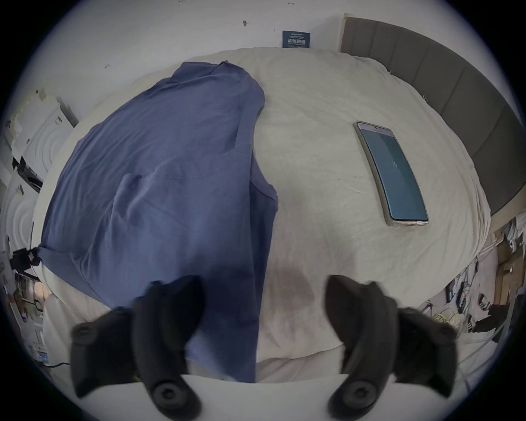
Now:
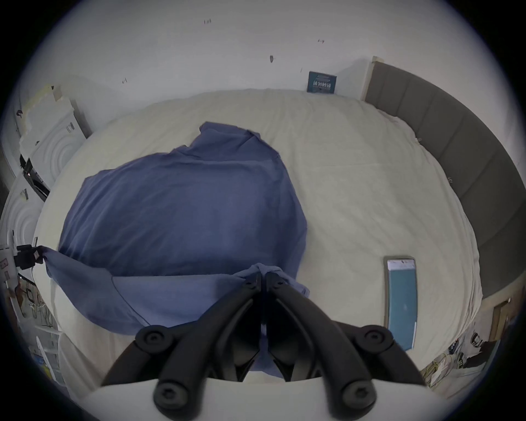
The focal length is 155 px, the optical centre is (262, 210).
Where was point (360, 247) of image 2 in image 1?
[321, 110]
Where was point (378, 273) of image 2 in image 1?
[348, 130]
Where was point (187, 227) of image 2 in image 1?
[163, 117]
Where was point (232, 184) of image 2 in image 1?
[203, 89]
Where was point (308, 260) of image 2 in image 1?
[267, 113]
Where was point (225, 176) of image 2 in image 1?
[198, 87]
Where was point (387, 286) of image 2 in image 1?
[363, 142]
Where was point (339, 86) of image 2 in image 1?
[314, 43]
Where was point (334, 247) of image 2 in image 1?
[293, 107]
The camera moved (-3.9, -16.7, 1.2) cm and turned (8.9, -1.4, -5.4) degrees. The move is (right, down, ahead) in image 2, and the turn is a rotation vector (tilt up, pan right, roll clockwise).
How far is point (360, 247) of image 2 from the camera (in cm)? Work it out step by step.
Match in image 1: (321, 110)
Lens distortion: too large to triangulate
Depth by eye ≈ 20.1 cm
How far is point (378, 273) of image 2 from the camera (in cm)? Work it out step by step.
Match in image 1: (348, 130)
Lens distortion: too large to triangulate
Depth by eye ≈ 18.0 cm
